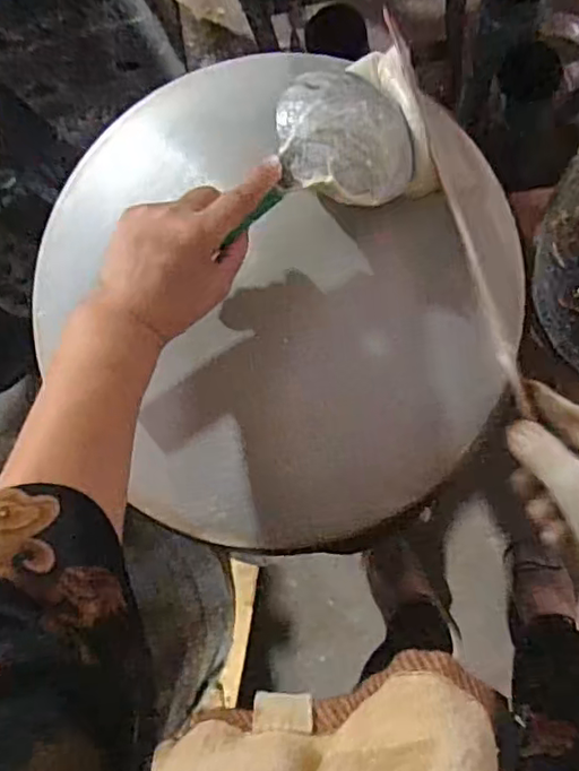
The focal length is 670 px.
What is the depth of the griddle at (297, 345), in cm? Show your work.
Edge pixels: (278, 52), (278, 554)
True span ≈ 38.1 cm
Span in the image = 554 - 52 = 502 px
Depth = focal length · true span / span in the image = 670 · 38.1 / 502 = 50.9 cm
